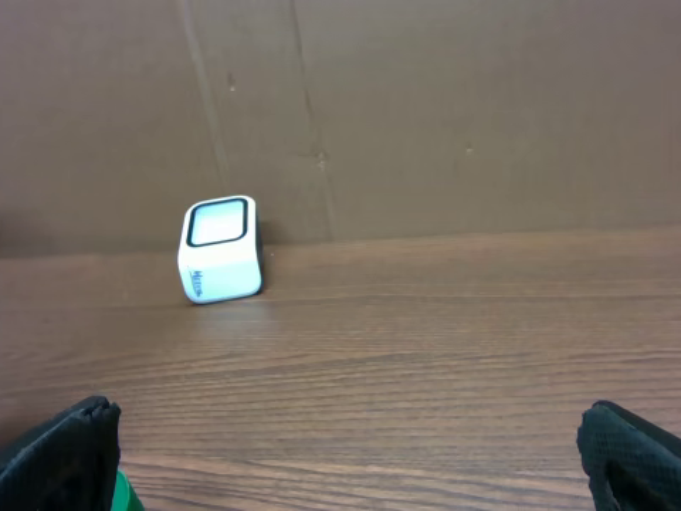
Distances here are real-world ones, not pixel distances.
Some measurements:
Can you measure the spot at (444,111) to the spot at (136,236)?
50.5 centimeters.
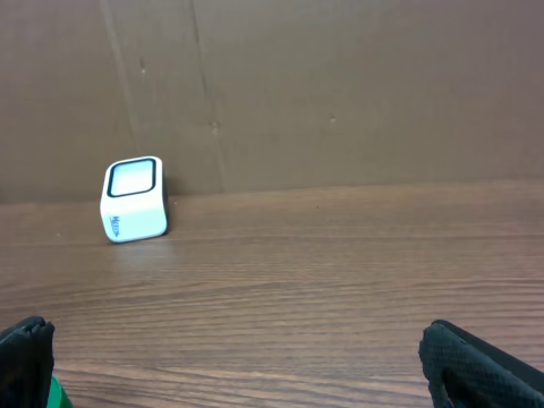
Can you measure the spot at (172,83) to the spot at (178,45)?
5.8 centimeters.
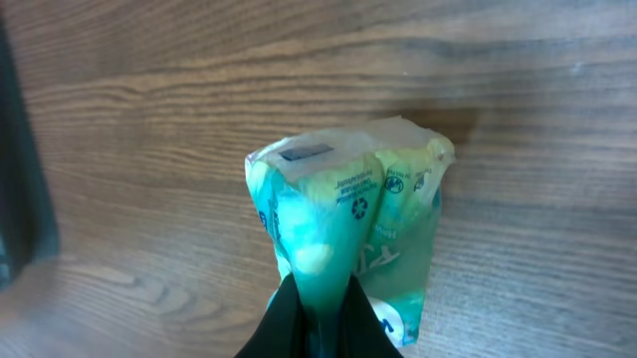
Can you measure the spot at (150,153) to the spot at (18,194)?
16.6 centimeters.
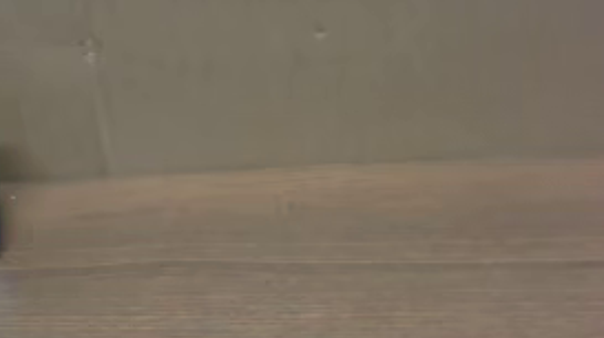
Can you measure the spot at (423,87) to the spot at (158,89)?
21.7 centimeters.
